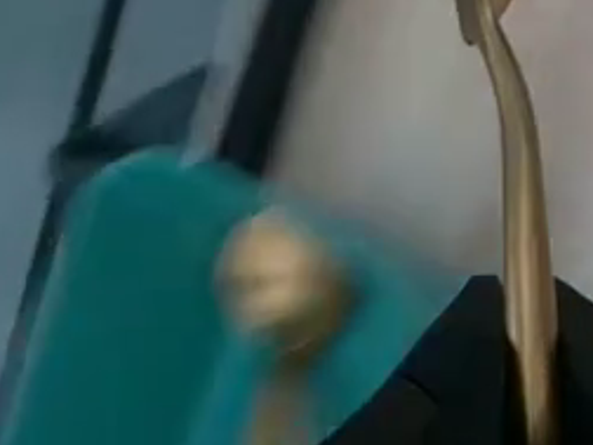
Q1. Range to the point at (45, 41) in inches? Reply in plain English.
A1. 79.6 inches, roughly.

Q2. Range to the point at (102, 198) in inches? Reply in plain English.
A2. 10.3 inches, roughly.

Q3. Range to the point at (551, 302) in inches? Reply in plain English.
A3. 3.6 inches, roughly.

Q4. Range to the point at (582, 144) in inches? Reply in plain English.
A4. 9.4 inches, roughly.

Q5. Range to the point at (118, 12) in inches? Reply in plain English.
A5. 72.7 inches, roughly.

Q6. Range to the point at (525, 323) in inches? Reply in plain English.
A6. 3.4 inches, roughly.

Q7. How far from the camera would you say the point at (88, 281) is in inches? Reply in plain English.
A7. 11.0 inches.

